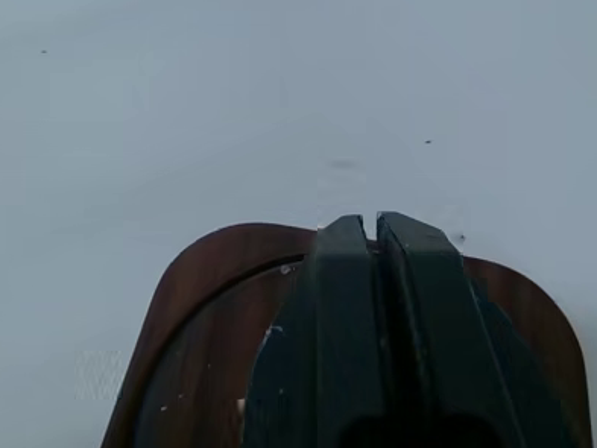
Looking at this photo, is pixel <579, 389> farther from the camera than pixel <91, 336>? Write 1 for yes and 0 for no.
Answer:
0
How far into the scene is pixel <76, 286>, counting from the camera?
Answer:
5.4 inches
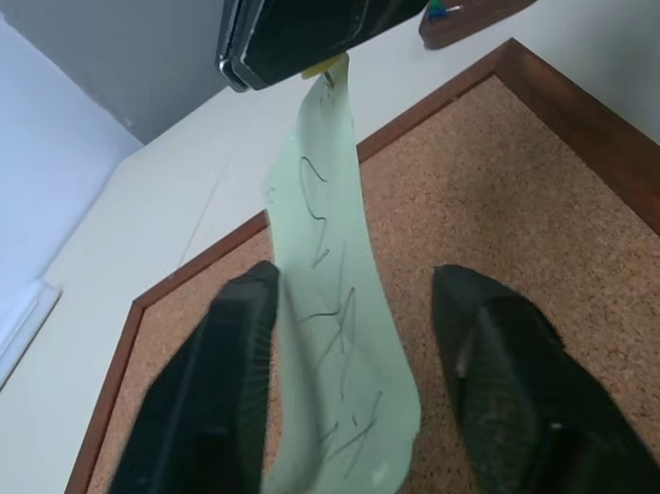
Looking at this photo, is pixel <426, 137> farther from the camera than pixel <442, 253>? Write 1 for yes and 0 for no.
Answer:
1
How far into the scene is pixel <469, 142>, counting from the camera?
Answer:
8.5 inches
